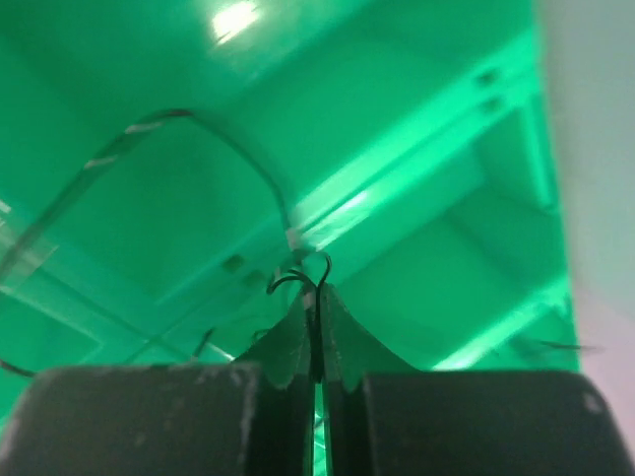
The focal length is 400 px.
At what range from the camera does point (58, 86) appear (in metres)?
0.14

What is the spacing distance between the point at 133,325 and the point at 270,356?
5.7cm

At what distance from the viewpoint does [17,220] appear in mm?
90

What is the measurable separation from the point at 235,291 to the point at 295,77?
0.09 m

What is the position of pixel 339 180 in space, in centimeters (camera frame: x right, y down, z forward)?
(0.7, -1.7, 11.6)

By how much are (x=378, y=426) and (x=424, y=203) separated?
0.704ft

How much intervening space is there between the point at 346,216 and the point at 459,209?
5.42 inches

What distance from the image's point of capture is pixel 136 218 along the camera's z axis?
125 millimetres

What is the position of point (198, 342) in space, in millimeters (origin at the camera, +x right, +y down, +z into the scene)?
(-39, 34, 129)

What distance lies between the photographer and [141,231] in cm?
12.2

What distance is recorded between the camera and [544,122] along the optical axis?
0.17 metres

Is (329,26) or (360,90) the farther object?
(329,26)

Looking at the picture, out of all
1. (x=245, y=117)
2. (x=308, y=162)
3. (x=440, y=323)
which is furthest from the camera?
(x=440, y=323)

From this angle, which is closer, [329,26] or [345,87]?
[345,87]

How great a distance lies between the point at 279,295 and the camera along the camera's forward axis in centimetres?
13.2

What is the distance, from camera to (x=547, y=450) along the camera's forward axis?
29mm

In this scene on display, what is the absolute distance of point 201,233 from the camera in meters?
0.12

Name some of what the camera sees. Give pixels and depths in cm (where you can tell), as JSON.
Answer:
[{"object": "tray floor", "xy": [432, 148], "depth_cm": 12.0}, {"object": "thin dark wire", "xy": [318, 296]}, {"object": "longer strand", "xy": [230, 138]}]
